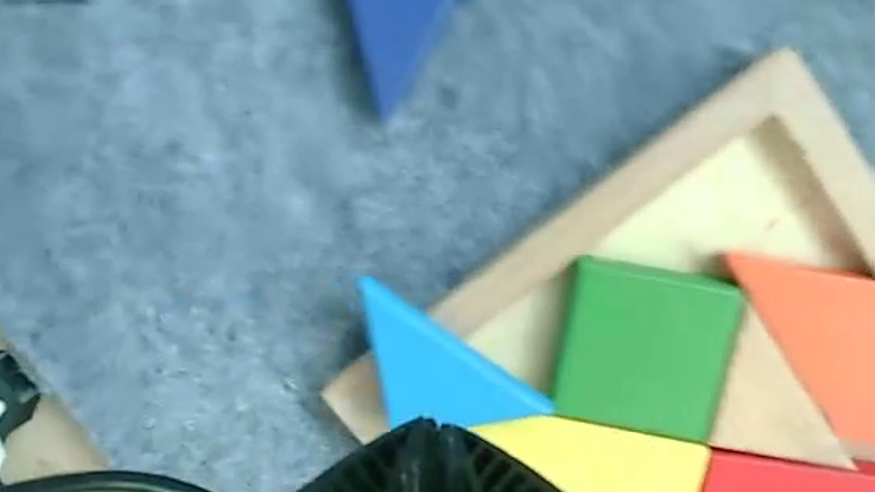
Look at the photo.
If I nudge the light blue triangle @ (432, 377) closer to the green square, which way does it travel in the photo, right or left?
right
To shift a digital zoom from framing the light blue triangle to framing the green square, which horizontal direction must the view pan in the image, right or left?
right
